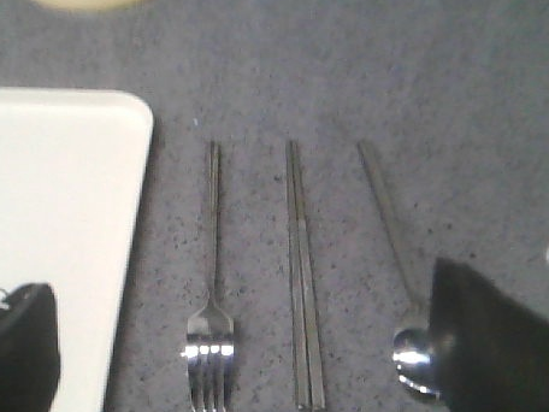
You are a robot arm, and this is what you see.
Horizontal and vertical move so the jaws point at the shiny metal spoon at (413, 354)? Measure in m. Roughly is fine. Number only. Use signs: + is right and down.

[0.09, 0.13]

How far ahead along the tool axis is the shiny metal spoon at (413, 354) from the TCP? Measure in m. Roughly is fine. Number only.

0.16

